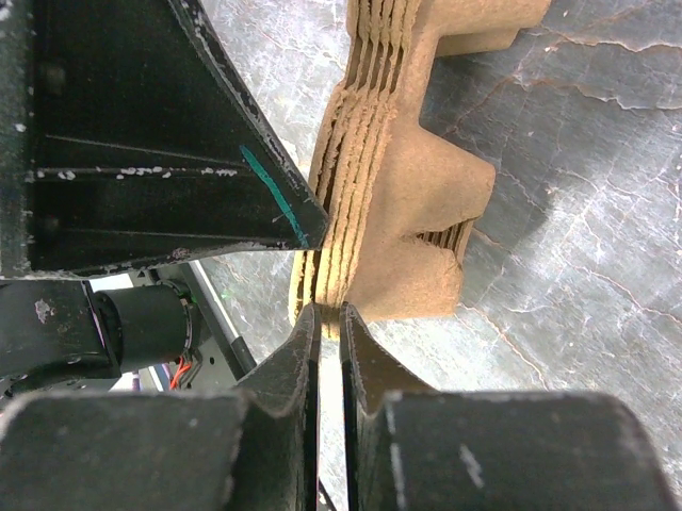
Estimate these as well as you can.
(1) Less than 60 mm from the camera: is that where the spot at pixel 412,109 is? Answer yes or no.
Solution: no
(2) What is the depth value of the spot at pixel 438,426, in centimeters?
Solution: 3.2 cm
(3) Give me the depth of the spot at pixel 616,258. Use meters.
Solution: 0.170 m
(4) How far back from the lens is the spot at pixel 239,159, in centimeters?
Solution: 10.2 cm
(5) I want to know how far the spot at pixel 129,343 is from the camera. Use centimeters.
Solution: 28.2 cm
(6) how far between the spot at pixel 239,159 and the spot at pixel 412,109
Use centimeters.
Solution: 6.7 cm
